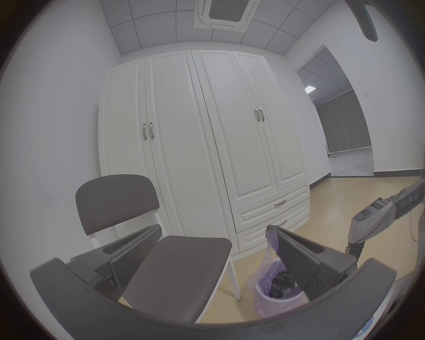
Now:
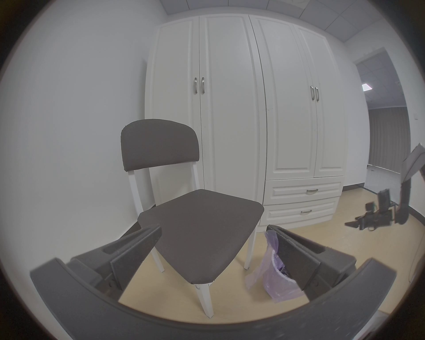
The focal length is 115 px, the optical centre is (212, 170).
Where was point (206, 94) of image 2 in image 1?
[156, 138]
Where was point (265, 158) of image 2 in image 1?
[225, 189]
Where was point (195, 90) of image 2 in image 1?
[145, 136]
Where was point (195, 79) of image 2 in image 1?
[144, 125]
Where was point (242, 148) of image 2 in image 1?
[200, 185]
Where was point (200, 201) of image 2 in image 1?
[167, 251]
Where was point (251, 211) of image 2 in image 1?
[219, 248]
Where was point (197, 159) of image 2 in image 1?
[157, 207]
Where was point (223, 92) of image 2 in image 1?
[171, 134]
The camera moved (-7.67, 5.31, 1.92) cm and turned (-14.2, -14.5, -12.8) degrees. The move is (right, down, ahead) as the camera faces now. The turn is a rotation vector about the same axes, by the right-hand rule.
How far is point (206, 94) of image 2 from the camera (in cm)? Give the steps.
Match in image 1: (156, 138)
Lens distortion: too large to triangulate
Estimated depth ~ 61.9 cm
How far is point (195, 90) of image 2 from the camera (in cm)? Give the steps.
Match in image 1: (145, 136)
Lens distortion: too large to triangulate
Estimated depth ~ 61.6 cm
